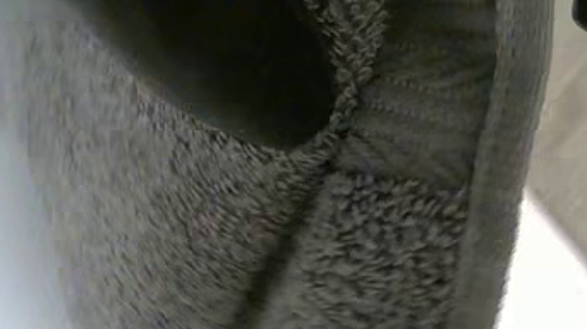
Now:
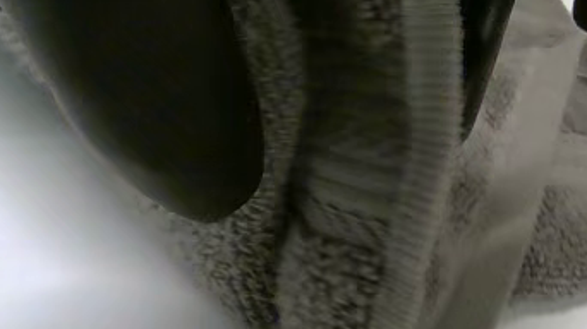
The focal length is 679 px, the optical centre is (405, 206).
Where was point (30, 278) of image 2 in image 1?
out of view
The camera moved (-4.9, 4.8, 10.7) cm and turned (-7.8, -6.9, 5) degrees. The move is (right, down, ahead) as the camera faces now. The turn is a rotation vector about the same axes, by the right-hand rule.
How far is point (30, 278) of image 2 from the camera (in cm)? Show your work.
Same point in image 1: out of view, so can't triangulate
Depth ≈ 20.0 cm
